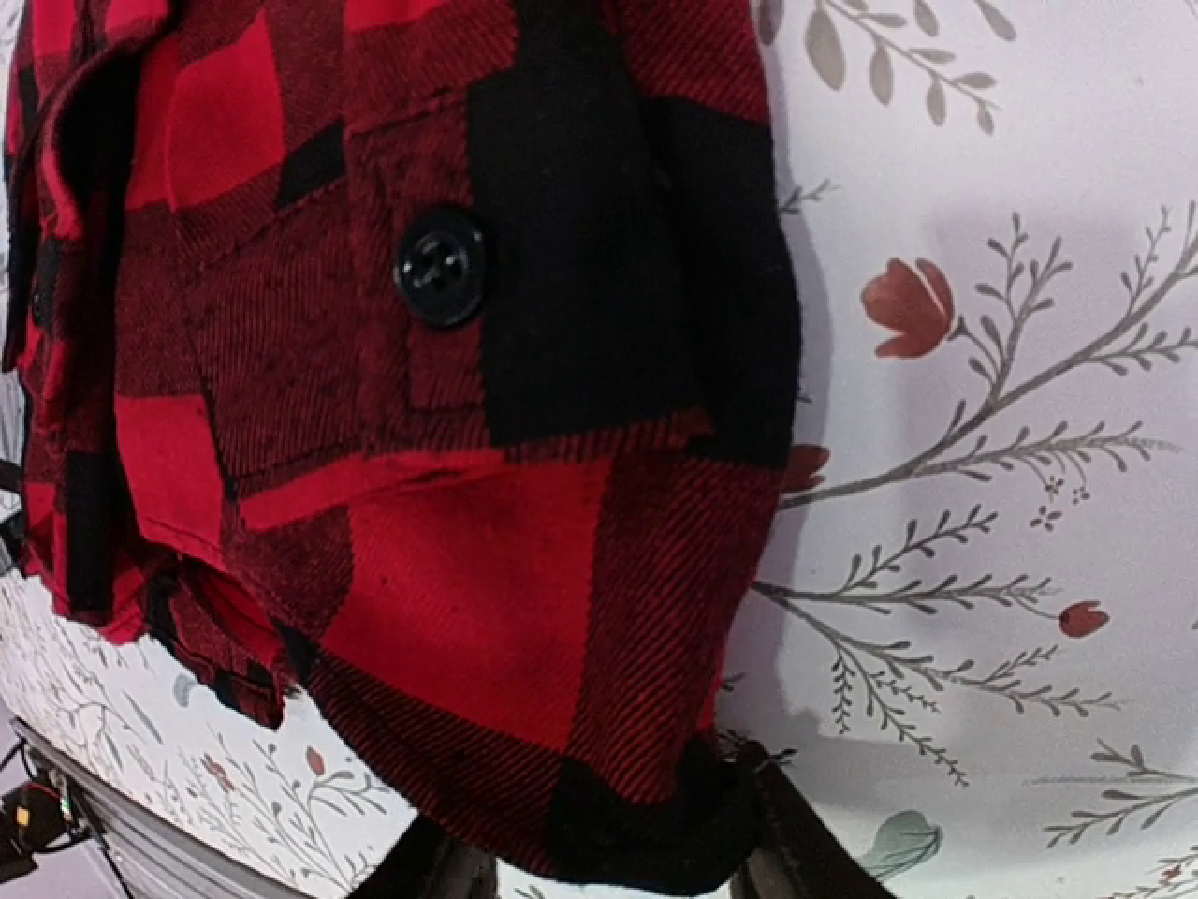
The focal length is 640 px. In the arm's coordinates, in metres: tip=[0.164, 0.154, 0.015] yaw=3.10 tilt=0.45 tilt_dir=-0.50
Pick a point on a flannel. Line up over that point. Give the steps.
Flannel: at (480, 529)
Going straight down, the gripper lands at: (632, 740)
Error right in the picture: about -0.013 m
Error up in the picture: about 0.045 m
Picture right, in the arm's axes = (cos(yaw), sin(yaw)) = (cos(3.10), sin(3.10)) = (-0.999, 0.042)
Picture up, in the arm's axes = (-sin(yaw), cos(yaw)) = (-0.042, -0.999)
Move = error right * picture right + error up * picture up = -0.013 * (-0.999, 0.042) + 0.045 * (-0.042, -0.999) = (0.011, -0.046) m
New position = tip + move = (0.164, 0.154) + (0.011, -0.046) = (0.175, 0.108) m
Length of the move = sqrt(0.011^2 + (-0.046)^2) = 0.047 m
Lined up already (within 0.02 m)? 0.047 >= 0.02, so no
